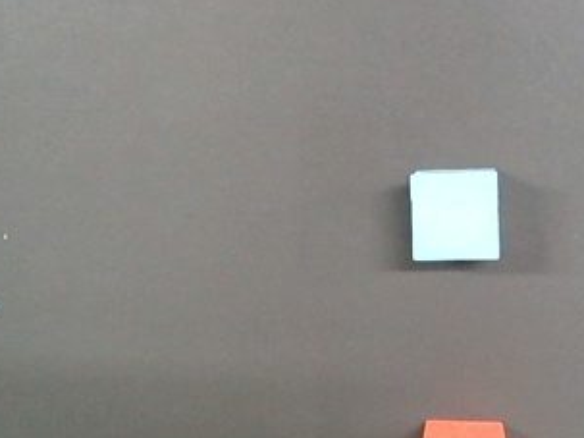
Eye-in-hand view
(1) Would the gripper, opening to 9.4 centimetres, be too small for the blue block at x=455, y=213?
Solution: No
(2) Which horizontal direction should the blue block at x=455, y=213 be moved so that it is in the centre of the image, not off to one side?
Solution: left
